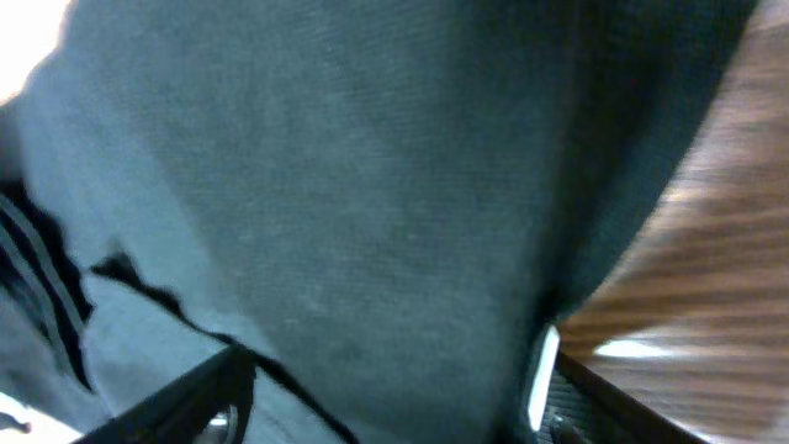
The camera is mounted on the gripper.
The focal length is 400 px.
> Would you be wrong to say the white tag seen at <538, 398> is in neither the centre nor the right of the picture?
yes
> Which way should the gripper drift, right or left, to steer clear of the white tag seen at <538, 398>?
left
